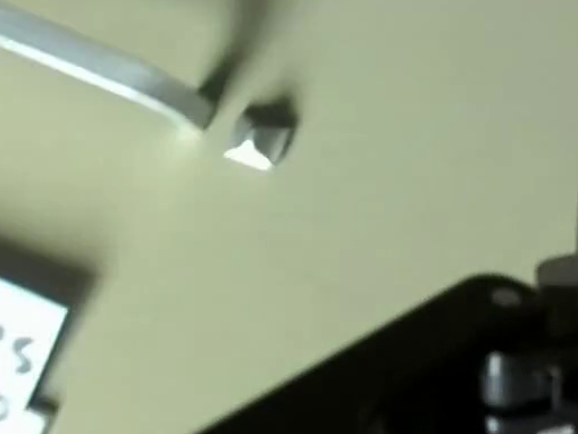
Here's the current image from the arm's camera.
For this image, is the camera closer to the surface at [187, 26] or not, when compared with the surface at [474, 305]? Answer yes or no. no
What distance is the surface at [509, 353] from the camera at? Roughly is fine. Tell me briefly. The depth is 11 cm.
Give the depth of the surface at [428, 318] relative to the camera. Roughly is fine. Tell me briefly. About 11 cm from the camera.
